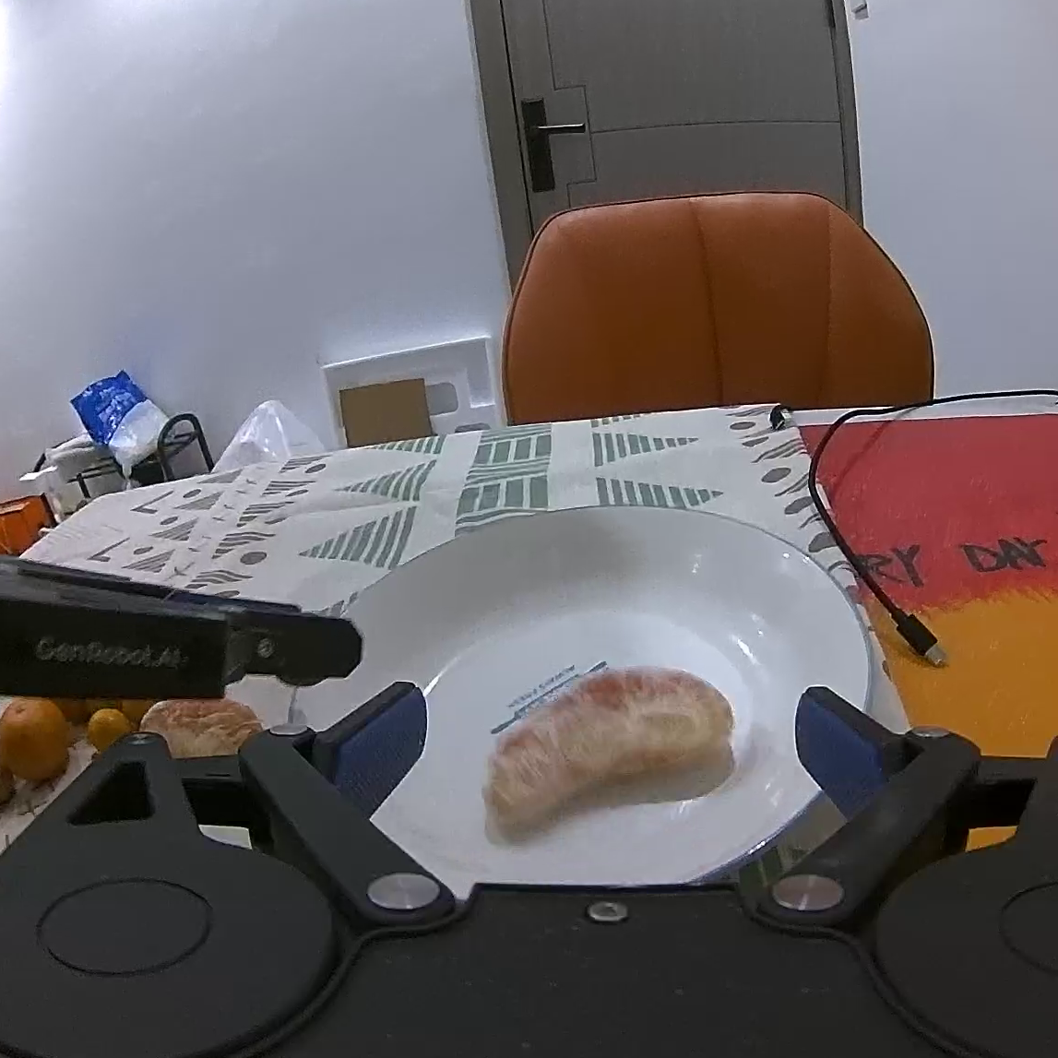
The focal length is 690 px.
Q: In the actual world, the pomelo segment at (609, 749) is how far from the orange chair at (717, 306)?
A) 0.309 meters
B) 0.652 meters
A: B) 0.652 meters
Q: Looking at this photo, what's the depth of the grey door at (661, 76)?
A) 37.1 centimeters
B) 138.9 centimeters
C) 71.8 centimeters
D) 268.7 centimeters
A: B) 138.9 centimeters
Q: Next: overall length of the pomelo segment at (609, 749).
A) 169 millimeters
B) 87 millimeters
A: B) 87 millimeters
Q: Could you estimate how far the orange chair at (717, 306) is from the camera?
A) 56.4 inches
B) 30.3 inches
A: B) 30.3 inches
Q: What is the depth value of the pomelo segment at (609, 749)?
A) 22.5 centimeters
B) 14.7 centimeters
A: A) 22.5 centimeters
